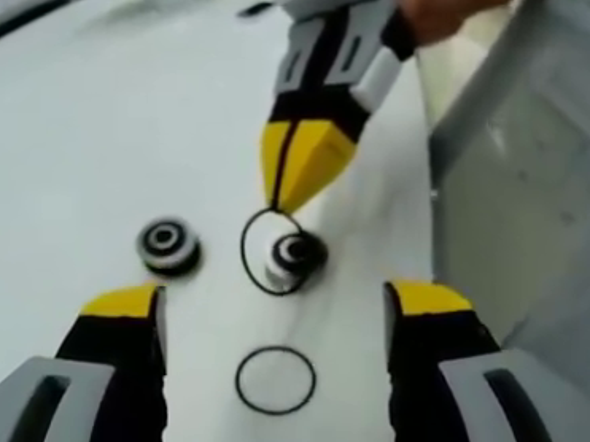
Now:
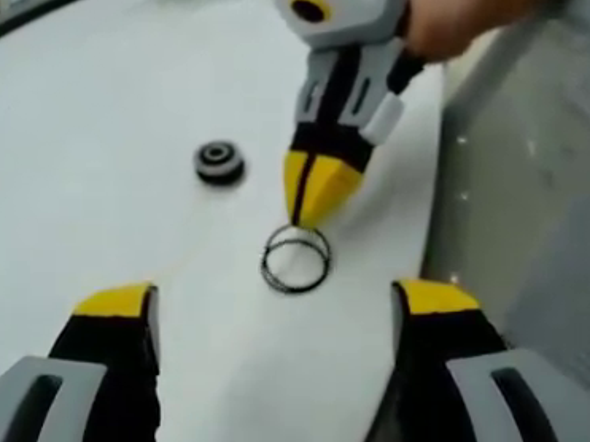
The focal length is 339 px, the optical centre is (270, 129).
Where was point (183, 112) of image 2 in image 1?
[124, 170]
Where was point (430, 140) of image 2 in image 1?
[421, 187]
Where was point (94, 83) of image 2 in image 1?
[29, 132]
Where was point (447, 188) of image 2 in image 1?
[443, 239]
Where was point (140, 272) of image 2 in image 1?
hidden
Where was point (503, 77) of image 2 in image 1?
[499, 102]
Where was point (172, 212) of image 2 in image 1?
hidden
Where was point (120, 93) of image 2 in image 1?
[54, 145]
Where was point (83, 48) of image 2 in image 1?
[21, 86]
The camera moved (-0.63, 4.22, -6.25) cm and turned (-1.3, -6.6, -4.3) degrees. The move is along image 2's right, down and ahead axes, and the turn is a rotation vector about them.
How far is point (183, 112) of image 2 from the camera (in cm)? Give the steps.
In image 1: (124, 170)
Lens distortion: too large to triangulate
Estimated depth ≈ 37.1 cm
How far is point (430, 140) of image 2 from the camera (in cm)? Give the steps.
In image 1: (421, 187)
Lens distortion: too large to triangulate
Estimated depth ≈ 31.0 cm
